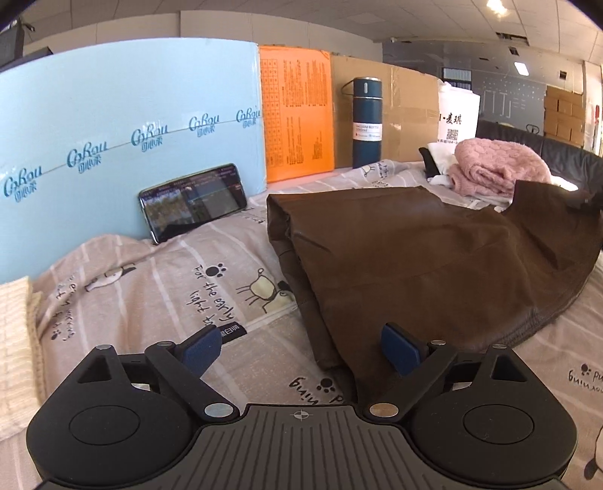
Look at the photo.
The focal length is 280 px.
**Question:** Find the distance between the spot at column 388, row 51 and the camera.
**Answer:** 443.9 cm

**Question:** Find how much deeper the orange printed sheet located at column 298, row 113 is than the folded pink knit located at column 498, row 166 in this image.
**Answer:** 12.4 cm

**Question:** please estimate depth for the printed cartoon bedsheet located at column 158, row 287
**Answer:** 22.9 cm

**Question:** which is deeper the light blue board located at column 124, row 124 or the dark blue flask located at column 366, row 123
**Answer:** The dark blue flask

**Question:** How far from the camera would you say the phone located at column 193, row 202 is?
**Answer:** 34.0 cm

**Question:** Check whether the distance from the camera to the spot at column 101, row 167 exceeds 20 cm.
**Answer:** Yes

**Question:** I'd like the distance from the camera to the spot at column 140, row 212.
**Answer:** 30.4 cm

